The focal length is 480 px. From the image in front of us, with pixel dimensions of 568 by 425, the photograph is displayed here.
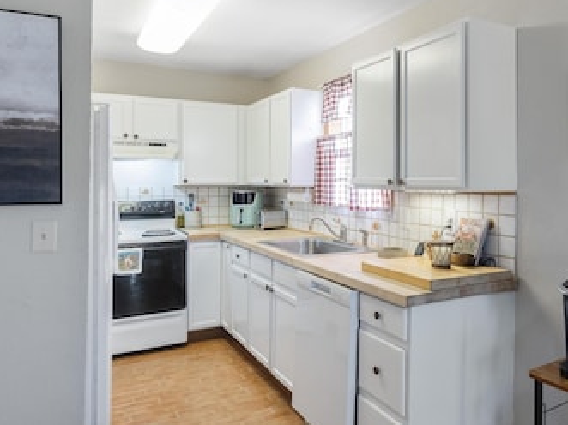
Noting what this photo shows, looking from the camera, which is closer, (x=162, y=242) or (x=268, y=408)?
(x=268, y=408)

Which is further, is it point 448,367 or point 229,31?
point 229,31

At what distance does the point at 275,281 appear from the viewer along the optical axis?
3.18 m

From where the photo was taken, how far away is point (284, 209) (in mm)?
4709

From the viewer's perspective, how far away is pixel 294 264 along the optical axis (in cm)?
284

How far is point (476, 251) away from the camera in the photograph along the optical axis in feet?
7.31

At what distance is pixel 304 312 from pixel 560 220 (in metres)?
1.43

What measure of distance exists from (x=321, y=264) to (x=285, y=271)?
1.48 feet

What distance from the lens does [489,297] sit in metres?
2.07

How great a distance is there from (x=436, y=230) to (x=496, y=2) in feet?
4.09

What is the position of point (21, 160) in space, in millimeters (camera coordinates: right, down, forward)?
(-1075, -232, 2299)

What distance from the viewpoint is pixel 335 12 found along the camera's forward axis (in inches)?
117

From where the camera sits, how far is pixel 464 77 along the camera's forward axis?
197cm

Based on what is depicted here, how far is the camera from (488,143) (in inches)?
79.4

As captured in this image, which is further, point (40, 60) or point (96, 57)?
point (96, 57)

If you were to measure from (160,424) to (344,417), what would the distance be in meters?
1.19

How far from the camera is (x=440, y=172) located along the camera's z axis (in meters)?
2.14

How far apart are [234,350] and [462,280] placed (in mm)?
2551

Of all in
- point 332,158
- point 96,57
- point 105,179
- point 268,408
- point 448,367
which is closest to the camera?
point 448,367

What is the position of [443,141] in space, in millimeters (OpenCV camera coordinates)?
(735, -327, 2109)

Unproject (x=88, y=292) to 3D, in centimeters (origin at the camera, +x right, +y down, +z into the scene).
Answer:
(-86, 35, 247)

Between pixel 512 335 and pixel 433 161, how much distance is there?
89cm

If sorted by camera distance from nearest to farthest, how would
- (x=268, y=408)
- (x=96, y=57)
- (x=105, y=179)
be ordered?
(x=105, y=179)
(x=268, y=408)
(x=96, y=57)
